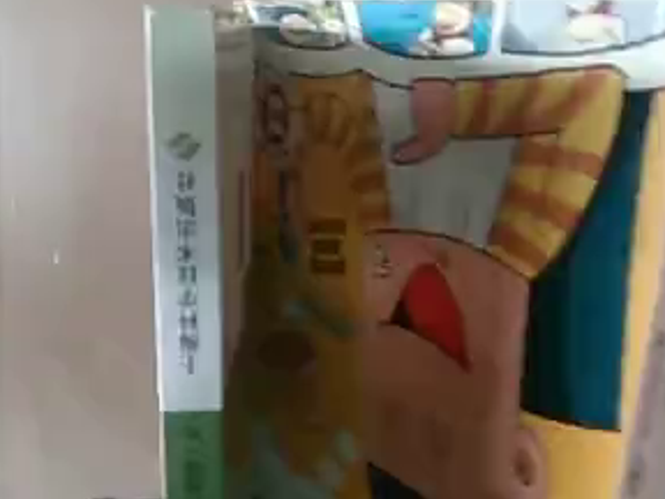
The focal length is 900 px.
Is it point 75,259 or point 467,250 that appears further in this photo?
point 75,259

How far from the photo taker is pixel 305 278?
262mm

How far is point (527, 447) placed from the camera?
0.606ft

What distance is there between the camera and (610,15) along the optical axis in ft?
0.53

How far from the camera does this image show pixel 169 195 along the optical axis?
0.389 feet

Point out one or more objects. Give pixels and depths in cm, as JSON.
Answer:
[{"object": "orange book", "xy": [483, 403], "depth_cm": 19.6}, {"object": "green book", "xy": [188, 403], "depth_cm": 12.3}]

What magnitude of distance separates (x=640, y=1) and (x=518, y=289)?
60mm

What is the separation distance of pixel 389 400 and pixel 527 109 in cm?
8.5

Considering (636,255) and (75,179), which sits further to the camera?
(75,179)

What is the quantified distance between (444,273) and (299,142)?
74 millimetres

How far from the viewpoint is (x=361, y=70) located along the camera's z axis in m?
0.23

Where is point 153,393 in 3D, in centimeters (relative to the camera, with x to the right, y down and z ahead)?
(-9.7, 7.9, 47.8)

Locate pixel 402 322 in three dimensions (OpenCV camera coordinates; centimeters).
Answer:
(1.7, 1.8, 22.1)

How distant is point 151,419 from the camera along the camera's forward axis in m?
0.48

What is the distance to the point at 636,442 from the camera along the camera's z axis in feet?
0.54

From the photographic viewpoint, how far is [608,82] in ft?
0.54

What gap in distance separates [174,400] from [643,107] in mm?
94
